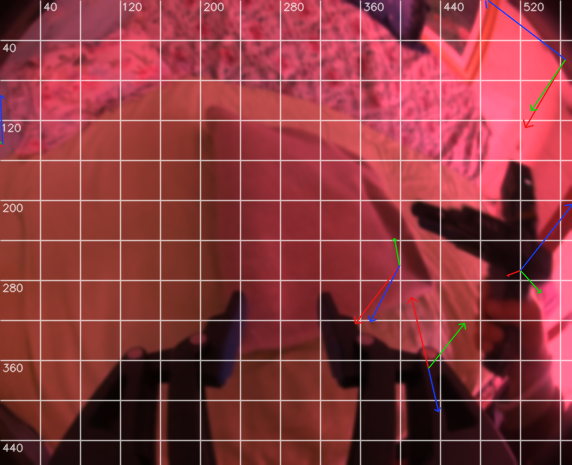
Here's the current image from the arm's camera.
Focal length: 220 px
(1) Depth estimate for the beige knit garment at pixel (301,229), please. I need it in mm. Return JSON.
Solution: {"result_mm": 177}
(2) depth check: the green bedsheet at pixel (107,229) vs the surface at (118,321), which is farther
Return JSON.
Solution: {"result": "green bedsheet at pixel (107,229)"}
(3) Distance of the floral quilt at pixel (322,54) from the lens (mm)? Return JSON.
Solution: {"result_mm": 410}
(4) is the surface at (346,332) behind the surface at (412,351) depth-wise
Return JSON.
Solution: {"result": false}
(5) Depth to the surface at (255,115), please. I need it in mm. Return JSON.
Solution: {"result_mm": 397}
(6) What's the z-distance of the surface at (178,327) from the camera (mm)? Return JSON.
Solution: {"result_mm": 138}
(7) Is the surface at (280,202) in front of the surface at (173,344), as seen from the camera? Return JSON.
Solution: {"result": false}
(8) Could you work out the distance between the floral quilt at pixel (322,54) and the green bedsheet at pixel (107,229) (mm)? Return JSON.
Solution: {"result_mm": 593}
